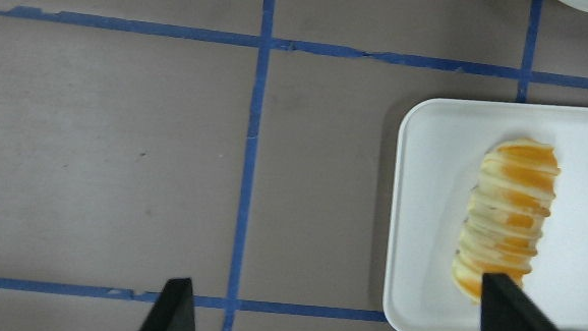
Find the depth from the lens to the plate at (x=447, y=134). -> 43 cm
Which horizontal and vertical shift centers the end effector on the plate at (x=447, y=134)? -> right: 12 cm and up: 1 cm
